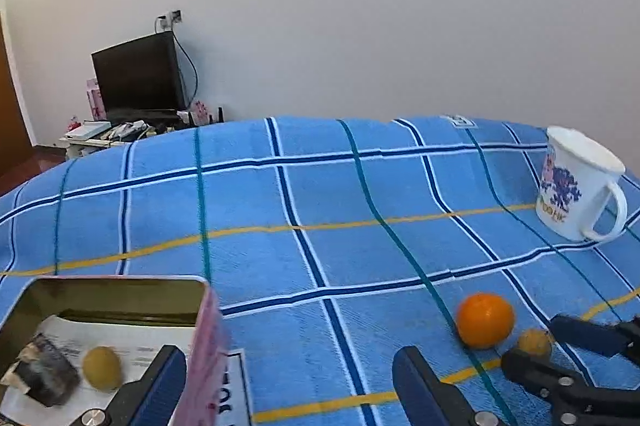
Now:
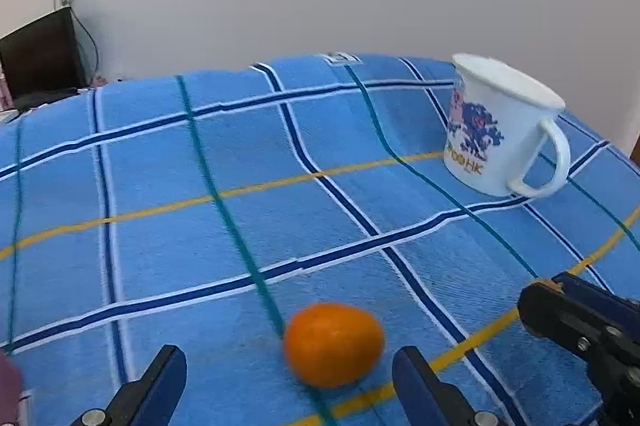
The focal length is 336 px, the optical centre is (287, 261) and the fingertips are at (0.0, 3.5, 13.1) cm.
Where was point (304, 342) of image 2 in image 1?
[472, 315]
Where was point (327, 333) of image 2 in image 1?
[487, 309]
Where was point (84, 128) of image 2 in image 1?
[266, 149]
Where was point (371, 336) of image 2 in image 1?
[509, 315]
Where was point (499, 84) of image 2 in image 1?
[579, 154]
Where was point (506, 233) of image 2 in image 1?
[581, 266]
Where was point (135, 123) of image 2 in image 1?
[312, 154]
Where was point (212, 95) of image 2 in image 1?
[371, 141]
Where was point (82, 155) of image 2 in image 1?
[264, 171]
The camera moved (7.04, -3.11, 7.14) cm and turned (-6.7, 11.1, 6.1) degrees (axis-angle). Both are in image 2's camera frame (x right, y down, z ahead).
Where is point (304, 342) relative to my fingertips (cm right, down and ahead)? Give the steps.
Same point in image 1: (472, 315)
Lens distortion: too large to triangulate
Depth ≈ 12.4 cm
Right of the camera = (x − centre x) × depth ÷ focal length = (304 − 287) × 12.4 ÷ 336 = 0.6 cm
Down from the camera = (y − centre y) × depth ÷ focal length = (342 − 261) × 12.4 ÷ 336 = 3.0 cm
From the fingertips = (right, down, depth) − fingertips = (0.6, 3.0, 12.4) − (0.0, 3.5, 13.1) = (0.6, -0.5, -0.7) cm
Between the fingers? yes
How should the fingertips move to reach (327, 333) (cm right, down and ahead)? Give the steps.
Same point in image 1: (487, 309)
Lens distortion: too large to triangulate
Depth ≈ 12.3 cm
Right of the camera = (x − centre x) × depth ÷ focal length = (327 − 287) × 12.3 ÷ 336 = 1.5 cm
Down from the camera = (y − centre y) × depth ÷ focal length = (333 − 261) × 12.3 ÷ 336 = 2.6 cm
From the fingertips = (right, down, depth) − fingertips = (1.5, 2.6, 12.3) − (0.0, 3.5, 13.1) = (1.5, -0.9, -0.8) cm
Between the fingers? yes
